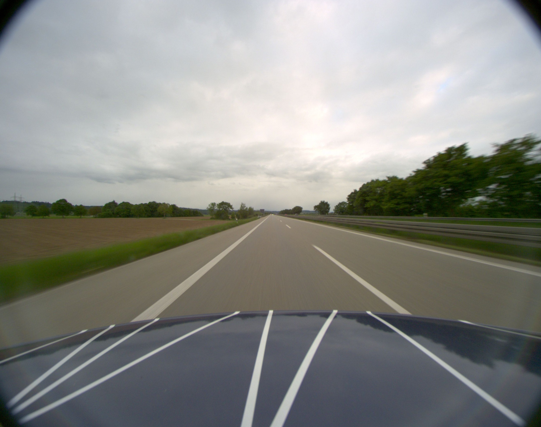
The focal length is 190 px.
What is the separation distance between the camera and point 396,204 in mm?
42038

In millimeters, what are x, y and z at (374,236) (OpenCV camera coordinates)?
(6584, 1311, 12192)

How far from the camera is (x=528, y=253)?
5876mm

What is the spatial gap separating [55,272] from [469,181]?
141ft

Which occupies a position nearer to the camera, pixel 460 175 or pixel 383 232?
pixel 383 232

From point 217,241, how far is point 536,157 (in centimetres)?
3677

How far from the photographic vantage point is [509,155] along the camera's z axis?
21233 mm

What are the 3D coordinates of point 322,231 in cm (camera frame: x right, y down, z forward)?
(426, 134, 1601)

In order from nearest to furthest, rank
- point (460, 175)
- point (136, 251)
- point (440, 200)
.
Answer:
1. point (136, 251)
2. point (460, 175)
3. point (440, 200)

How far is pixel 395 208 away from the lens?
48434 millimetres

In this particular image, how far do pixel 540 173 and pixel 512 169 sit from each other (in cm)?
231

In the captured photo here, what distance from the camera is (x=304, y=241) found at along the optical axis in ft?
34.8

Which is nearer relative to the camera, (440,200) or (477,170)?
(477,170)

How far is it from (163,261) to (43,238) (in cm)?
3864

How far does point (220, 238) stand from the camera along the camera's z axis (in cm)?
1395

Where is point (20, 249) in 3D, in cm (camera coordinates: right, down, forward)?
(-2727, 371, 2066)

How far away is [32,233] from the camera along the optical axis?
1434 inches

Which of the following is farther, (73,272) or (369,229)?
(369,229)

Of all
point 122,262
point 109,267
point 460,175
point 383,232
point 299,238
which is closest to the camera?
point 109,267

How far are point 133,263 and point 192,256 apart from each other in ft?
6.45

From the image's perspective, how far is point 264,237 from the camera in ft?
43.4

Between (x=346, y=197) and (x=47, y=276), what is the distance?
229ft

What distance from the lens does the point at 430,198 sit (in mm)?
33818
